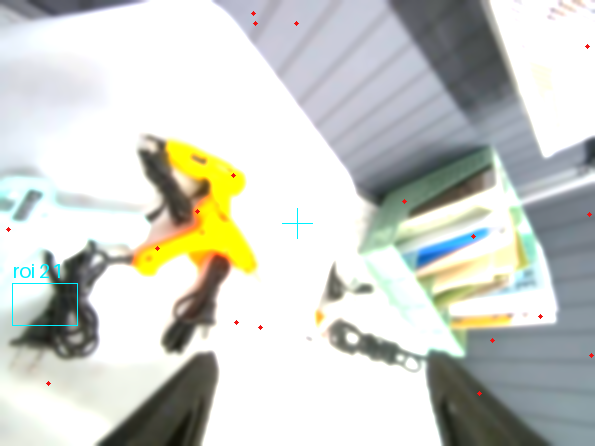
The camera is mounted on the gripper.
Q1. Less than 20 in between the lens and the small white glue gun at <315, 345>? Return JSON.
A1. {"estimate": true}

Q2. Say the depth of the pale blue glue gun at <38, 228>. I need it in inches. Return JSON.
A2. {"estimate_in": 9.1}

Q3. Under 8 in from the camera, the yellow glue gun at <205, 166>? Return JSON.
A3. {"estimate": false}

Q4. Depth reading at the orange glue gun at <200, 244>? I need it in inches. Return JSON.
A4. {"estimate_in": 11.8}

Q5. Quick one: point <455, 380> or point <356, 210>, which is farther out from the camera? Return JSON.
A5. {"estimate": "point <356, 210>"}

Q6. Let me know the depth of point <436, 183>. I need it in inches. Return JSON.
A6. {"estimate_in": 21.8}

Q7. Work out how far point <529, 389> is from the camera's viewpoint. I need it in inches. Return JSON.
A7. {"estimate_in": 22.2}

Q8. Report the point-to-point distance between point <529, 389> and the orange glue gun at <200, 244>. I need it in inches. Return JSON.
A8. {"estimate_in": 31.9}

